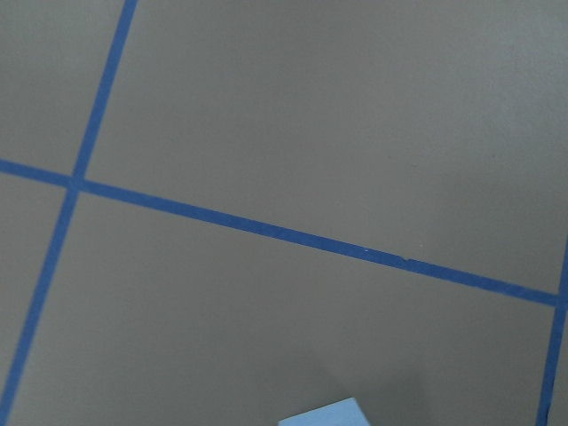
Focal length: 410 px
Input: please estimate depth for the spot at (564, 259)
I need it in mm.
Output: 336
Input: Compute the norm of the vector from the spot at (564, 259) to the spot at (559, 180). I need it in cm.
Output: 6.6
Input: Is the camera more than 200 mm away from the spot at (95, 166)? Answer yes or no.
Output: Yes.
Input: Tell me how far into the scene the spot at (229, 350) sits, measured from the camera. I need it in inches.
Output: 12.6
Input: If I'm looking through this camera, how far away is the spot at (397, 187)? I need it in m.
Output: 0.337
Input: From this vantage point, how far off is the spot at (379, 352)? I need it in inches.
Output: 12.8
